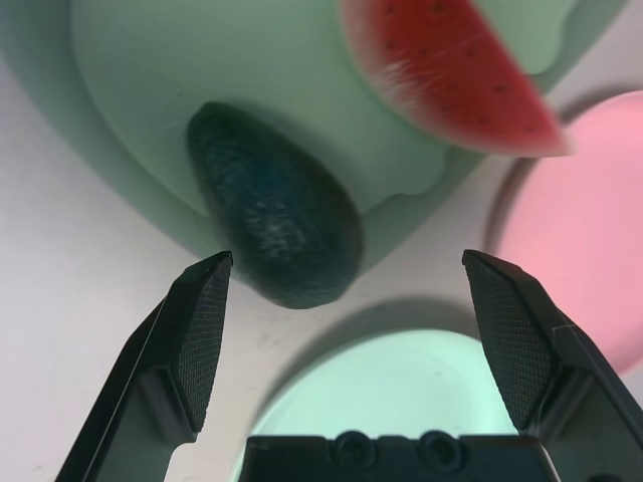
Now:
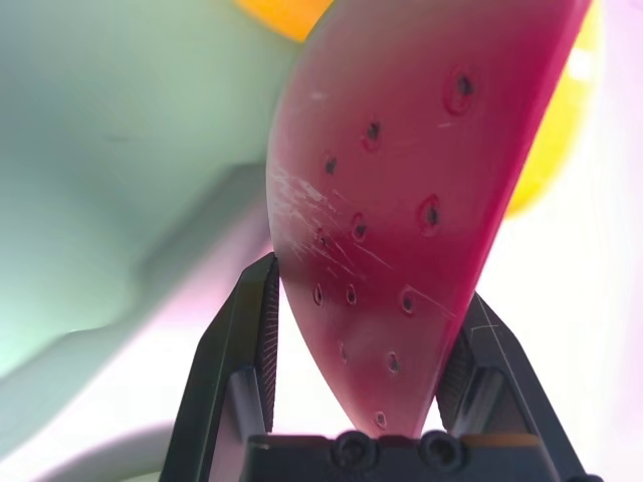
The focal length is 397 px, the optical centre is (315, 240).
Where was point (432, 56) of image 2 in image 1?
out of view
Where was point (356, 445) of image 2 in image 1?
on the gripper
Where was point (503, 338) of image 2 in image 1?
on the gripper
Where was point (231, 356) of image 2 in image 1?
on the gripper
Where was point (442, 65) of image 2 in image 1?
out of view
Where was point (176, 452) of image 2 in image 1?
on the gripper
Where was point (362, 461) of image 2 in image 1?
on the gripper
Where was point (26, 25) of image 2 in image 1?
out of view
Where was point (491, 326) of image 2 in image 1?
on the gripper
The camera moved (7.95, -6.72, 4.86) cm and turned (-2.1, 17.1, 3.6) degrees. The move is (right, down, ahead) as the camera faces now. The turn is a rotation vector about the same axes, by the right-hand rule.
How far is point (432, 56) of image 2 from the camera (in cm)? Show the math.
In image 1: out of view, so can't triangulate
Estimated depth ≈ 6.5 cm
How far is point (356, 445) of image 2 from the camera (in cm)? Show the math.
In image 1: it moves with the camera, so can't triangulate
Estimated depth ≈ 6.2 cm
